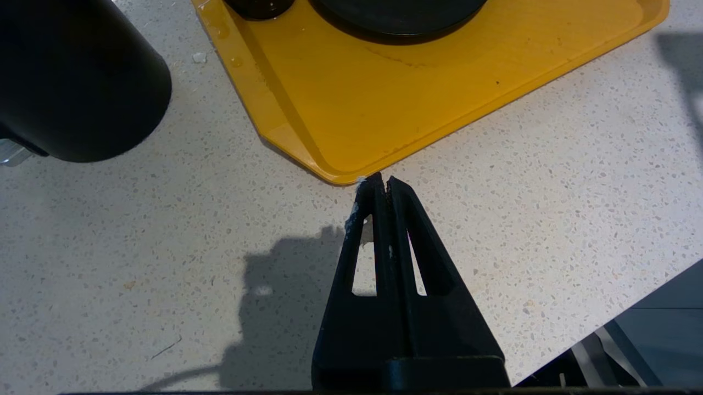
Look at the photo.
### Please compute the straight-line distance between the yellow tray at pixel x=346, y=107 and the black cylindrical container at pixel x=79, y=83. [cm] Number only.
20.0

